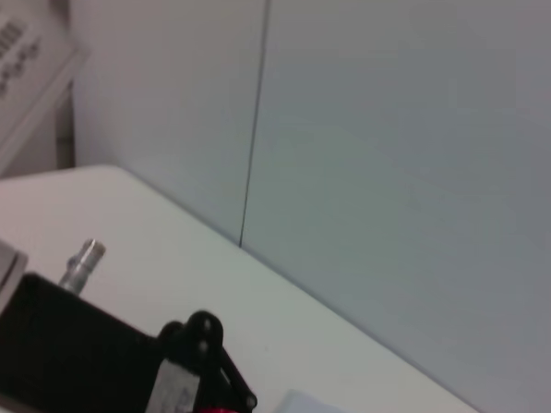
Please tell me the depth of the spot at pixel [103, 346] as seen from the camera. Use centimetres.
21.4
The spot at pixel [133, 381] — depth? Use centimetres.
21.9
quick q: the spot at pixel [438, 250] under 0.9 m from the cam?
yes
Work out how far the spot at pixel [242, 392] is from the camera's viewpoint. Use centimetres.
25.9
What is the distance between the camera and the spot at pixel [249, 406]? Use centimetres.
26.0
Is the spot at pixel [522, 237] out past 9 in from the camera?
yes
